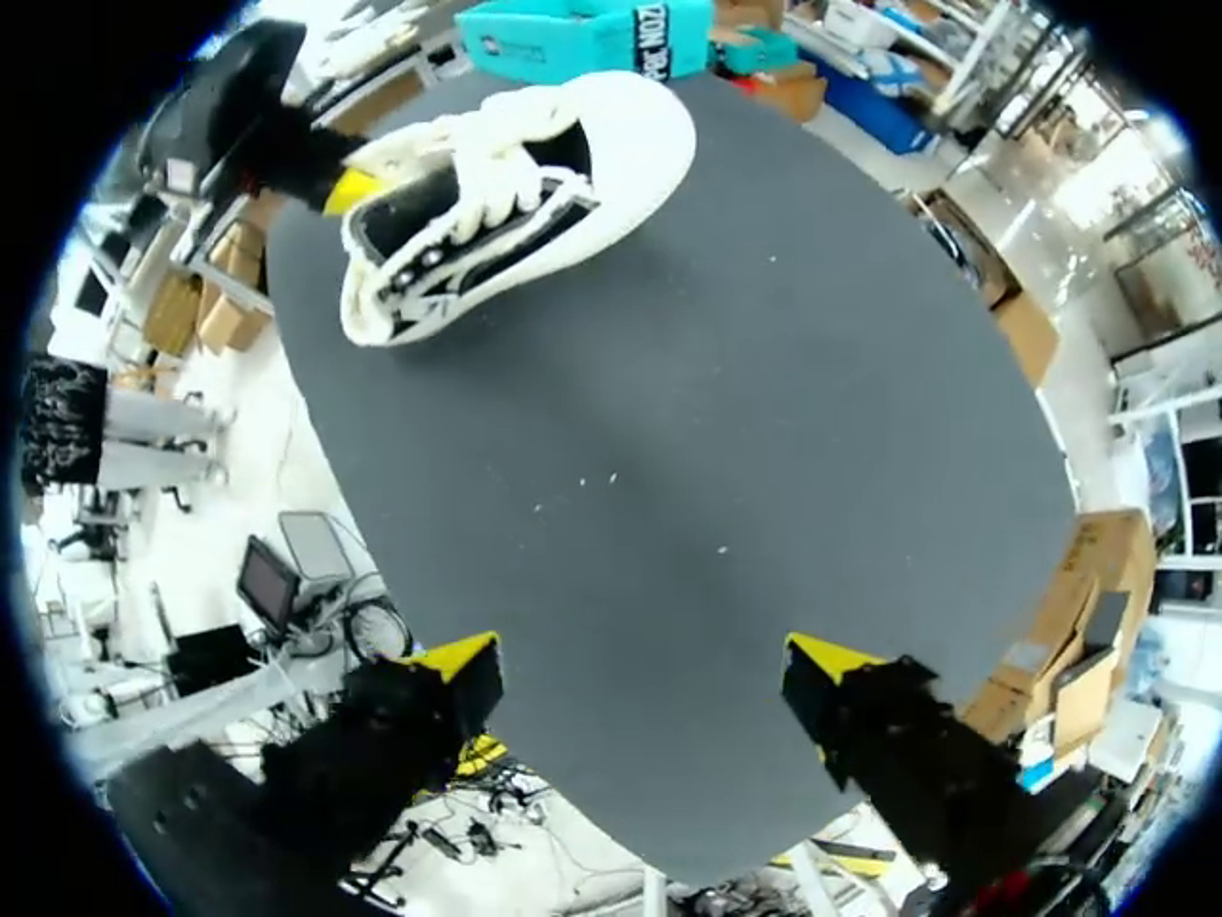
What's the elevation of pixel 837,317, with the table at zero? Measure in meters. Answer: Its height is 0.000 meters.
